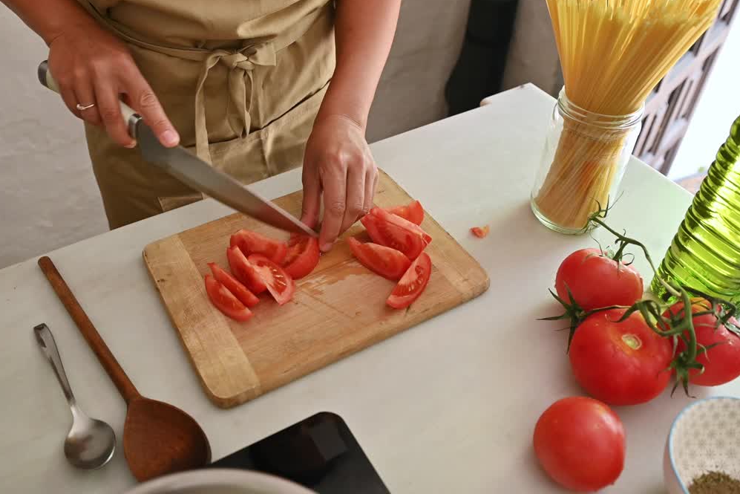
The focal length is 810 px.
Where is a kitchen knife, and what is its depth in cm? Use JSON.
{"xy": [197, 171], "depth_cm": 80.7}
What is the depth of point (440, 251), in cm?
88.9
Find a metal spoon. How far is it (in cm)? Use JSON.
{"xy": [84, 429], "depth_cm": 73.3}
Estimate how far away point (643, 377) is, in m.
0.703
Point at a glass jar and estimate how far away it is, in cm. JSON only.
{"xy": [581, 164], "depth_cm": 85.6}
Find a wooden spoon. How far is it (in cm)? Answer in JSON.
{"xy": [145, 416], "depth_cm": 71.9}
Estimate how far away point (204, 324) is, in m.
0.818
